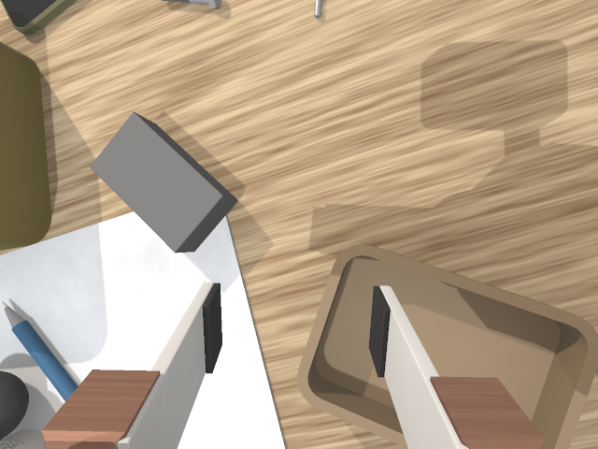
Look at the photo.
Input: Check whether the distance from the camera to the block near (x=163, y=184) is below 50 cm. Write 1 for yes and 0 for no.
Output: 1
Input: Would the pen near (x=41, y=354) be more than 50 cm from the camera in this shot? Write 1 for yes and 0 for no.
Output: 0
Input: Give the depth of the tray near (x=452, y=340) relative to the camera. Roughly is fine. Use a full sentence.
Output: The picture puts the tray near (x=452, y=340) at a depth of 20 cm.
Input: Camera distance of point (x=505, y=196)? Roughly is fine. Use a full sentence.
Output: In this image, the depth of point (x=505, y=196) is roughly 20 cm.
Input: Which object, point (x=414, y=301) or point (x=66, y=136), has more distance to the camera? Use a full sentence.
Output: Seen from the camera, of point (x=414, y=301) and point (x=66, y=136) the further one is point (x=66, y=136).
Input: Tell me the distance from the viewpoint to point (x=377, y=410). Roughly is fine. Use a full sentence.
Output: Point (x=377, y=410) has a depth from the camera of 20 cm.
